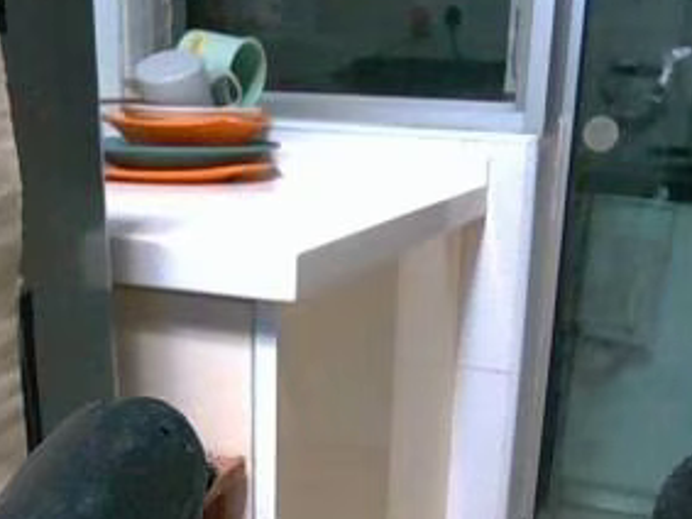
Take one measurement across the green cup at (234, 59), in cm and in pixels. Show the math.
Physical size ~ 8.2 cm
Opposite edges: (202, 30), (263, 86)
Apparent size = sqrt((263 - 202)**2 + (86 - 30)**2) = 83 px
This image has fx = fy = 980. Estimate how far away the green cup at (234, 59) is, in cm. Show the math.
Distance from the camera = focal length * physical size / apparent size = 980 * 8.2 / 83 = 96.8 cm
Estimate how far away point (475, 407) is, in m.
1.085
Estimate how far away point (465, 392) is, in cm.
108.4
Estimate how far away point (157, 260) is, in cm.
68.2
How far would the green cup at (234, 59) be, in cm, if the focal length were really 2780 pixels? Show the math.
Distance from the camera = focal length * physical size / apparent size = 2780 * 8.2 / 83 = 274.7 cm
